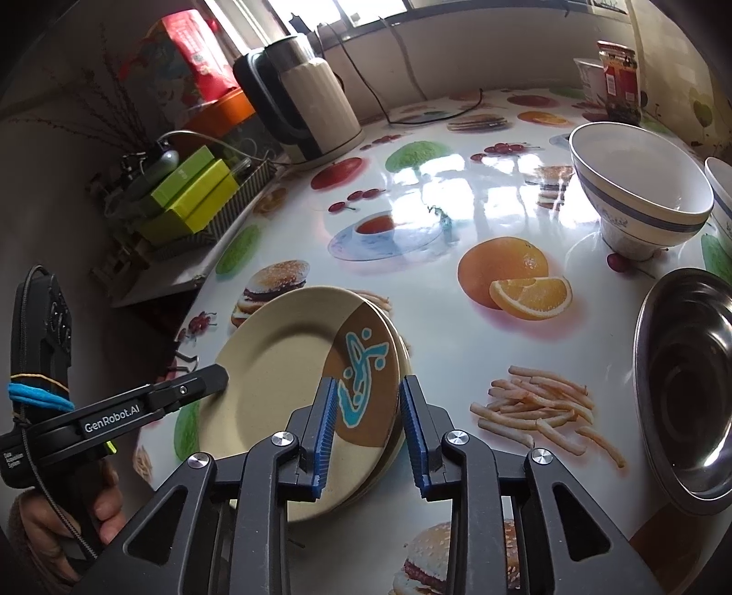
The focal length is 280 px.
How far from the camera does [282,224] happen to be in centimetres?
34.1

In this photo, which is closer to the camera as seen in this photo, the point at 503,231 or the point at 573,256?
the point at 573,256

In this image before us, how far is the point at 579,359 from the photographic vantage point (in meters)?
0.12

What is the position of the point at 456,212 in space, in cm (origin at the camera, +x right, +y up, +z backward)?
(7.8, 8.5, -22.4)

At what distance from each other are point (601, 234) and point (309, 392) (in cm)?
23.5

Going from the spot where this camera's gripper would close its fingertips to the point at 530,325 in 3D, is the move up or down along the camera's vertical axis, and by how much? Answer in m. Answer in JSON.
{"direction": "up", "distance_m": 0.028}

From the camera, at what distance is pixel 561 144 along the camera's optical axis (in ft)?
0.74

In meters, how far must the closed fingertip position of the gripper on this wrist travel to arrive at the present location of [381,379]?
0.008

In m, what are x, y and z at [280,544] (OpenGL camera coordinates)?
(-0.018, -0.050, -0.043)

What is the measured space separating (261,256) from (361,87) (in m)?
0.49

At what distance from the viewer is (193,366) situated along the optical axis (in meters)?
0.26

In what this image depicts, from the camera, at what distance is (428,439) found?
0.08 m

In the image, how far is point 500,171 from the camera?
0.23m

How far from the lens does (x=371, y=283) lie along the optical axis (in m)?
0.22

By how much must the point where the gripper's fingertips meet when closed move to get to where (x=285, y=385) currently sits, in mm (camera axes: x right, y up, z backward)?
(-51, -9, -36)

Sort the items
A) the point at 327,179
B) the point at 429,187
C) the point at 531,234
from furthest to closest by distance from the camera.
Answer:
1. the point at 327,179
2. the point at 429,187
3. the point at 531,234

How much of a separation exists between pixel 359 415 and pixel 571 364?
0.383 feet

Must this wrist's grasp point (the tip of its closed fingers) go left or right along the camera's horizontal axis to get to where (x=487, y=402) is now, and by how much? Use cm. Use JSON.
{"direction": "right", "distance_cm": 6.3}

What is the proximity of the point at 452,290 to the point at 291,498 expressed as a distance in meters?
0.16

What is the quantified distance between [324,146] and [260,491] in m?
0.47

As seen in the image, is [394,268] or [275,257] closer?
[394,268]

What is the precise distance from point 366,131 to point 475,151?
0.27 metres

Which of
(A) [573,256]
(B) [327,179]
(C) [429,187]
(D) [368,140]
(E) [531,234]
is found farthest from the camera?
(D) [368,140]

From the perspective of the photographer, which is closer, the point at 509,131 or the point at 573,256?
the point at 573,256

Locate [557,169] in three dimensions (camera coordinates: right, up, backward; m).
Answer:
(0.192, 0.142, -0.207)

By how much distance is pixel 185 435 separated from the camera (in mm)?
206

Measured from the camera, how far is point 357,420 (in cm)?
12.7
